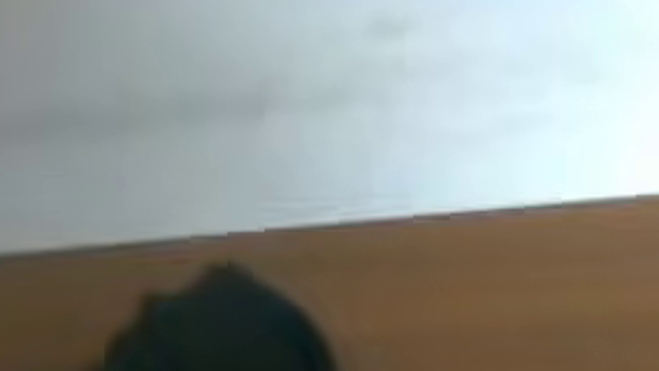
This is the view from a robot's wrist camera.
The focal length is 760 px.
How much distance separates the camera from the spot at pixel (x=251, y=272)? around 62.5 centimeters
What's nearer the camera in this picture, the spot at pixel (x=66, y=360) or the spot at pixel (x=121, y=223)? the spot at pixel (x=66, y=360)
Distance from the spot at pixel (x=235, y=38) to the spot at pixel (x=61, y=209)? around 24.0 centimeters
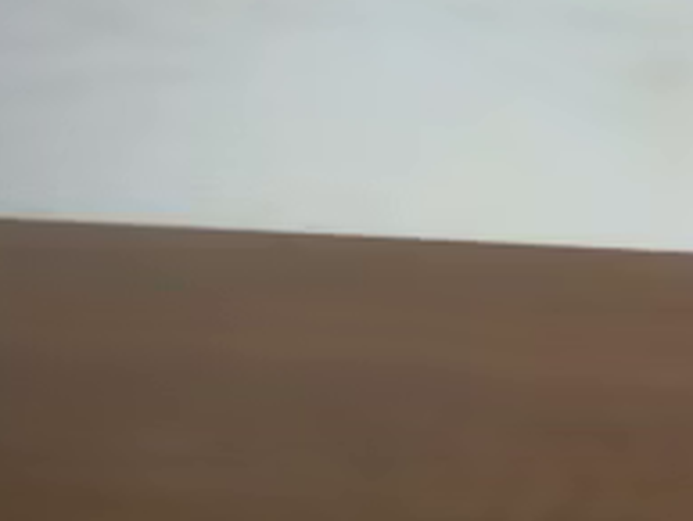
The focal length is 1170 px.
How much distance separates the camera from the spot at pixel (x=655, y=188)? around 60.1 centimeters
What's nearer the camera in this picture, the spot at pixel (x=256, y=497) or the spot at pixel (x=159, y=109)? the spot at pixel (x=256, y=497)
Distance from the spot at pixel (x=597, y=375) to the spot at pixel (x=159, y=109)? around 31.5 centimeters
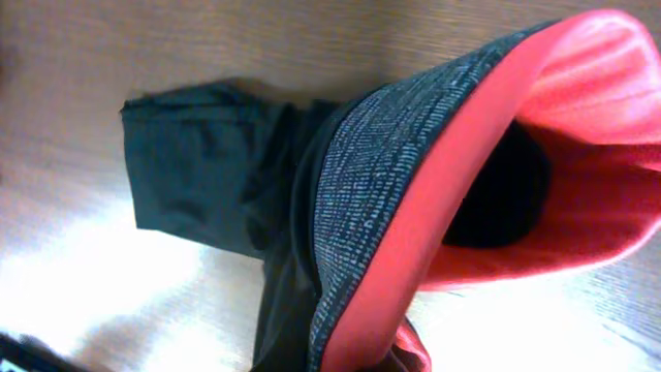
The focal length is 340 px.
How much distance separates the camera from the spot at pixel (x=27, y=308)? around 51.4 centimeters
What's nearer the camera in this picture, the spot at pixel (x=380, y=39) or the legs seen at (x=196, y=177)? the spot at pixel (x=380, y=39)
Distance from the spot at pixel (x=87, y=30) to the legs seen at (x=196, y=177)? around 22.3 centimeters
